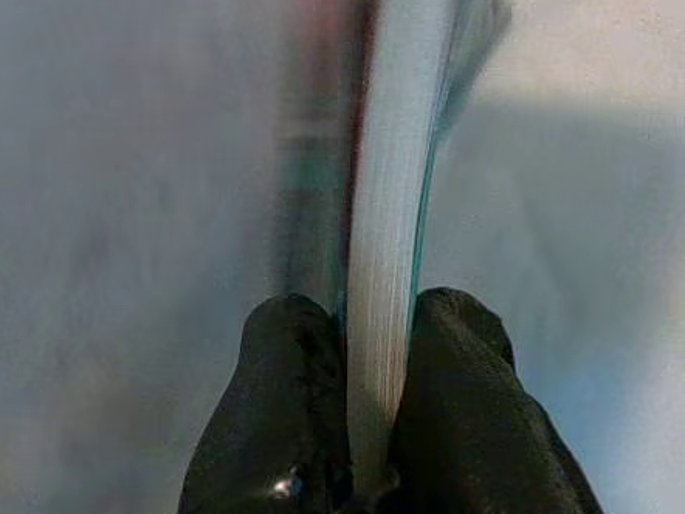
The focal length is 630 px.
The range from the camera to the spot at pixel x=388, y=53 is 7.7 centimetres.
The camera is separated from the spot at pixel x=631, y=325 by 23.9 centimetres.
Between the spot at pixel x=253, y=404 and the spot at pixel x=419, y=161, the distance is 3.5 centimetres.
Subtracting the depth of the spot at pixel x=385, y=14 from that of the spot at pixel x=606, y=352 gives 15.9 centimetres.
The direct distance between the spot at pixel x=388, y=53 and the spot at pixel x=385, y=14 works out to 0.5 centimetres.
